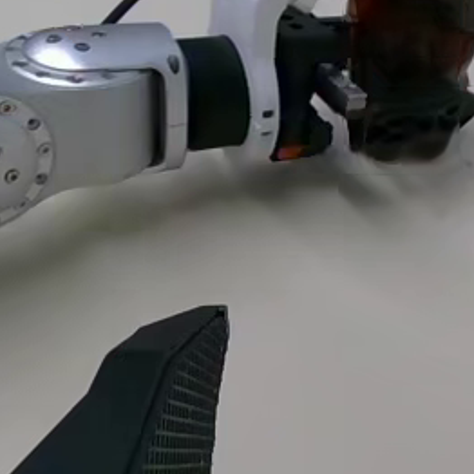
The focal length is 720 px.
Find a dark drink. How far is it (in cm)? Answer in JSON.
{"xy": [418, 33], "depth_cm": 32.4}
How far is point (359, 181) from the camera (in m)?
0.358
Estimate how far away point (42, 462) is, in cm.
6.5
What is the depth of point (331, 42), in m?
0.319
